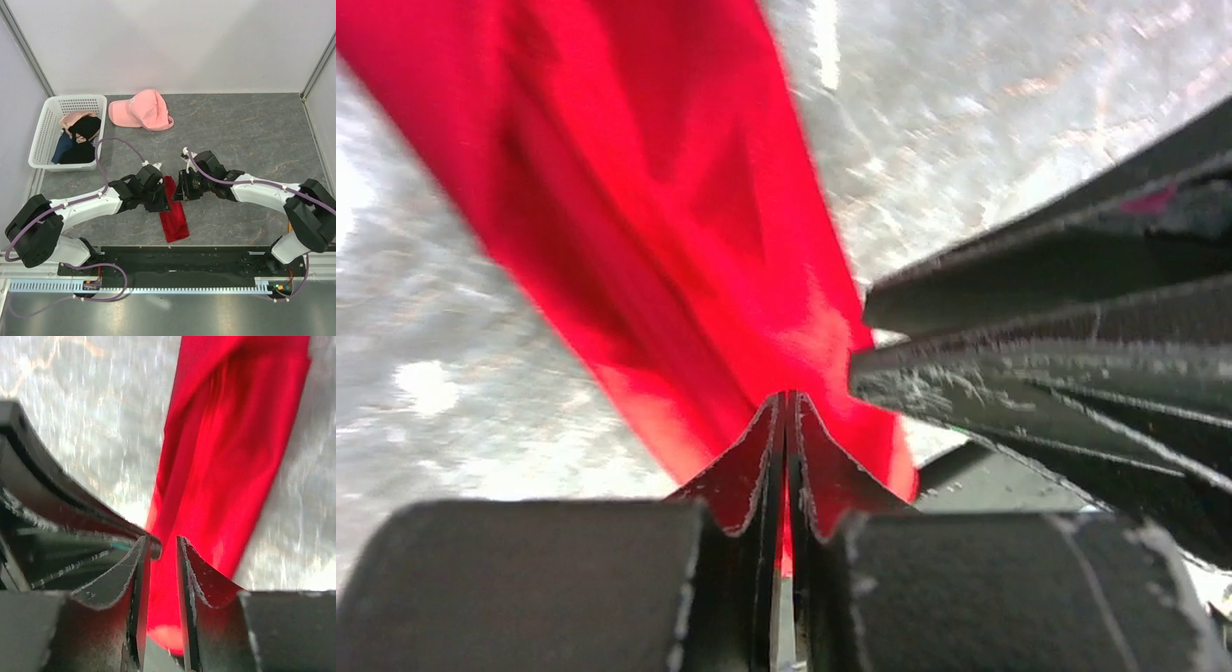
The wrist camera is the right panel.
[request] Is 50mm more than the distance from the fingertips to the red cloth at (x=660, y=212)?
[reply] No
